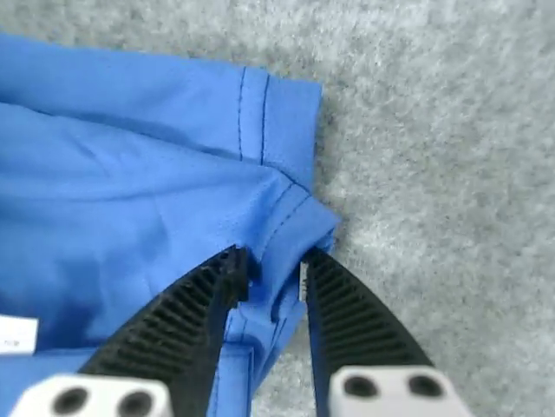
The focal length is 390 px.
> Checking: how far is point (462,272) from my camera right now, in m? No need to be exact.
Depth: 0.15m.
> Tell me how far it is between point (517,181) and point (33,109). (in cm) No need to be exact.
About 16cm apart.
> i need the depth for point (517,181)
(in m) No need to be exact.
Approximately 0.13m.
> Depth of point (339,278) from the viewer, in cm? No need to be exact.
I'd estimate 11cm.
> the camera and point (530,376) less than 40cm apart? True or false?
True
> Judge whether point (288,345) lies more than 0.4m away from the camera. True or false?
False
